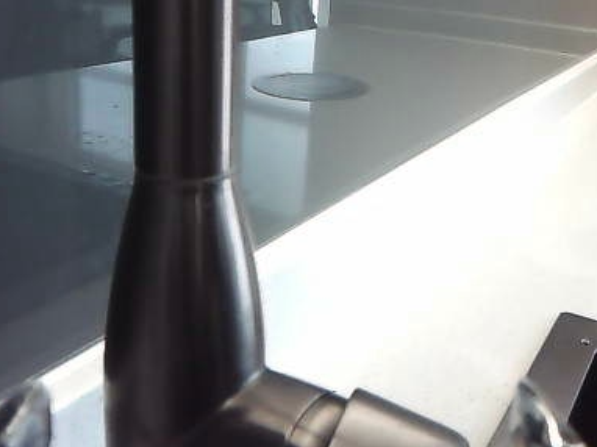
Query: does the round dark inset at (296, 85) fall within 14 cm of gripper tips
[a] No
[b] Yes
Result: a
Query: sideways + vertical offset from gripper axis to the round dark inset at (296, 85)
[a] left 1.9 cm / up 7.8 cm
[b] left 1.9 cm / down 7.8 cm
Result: b
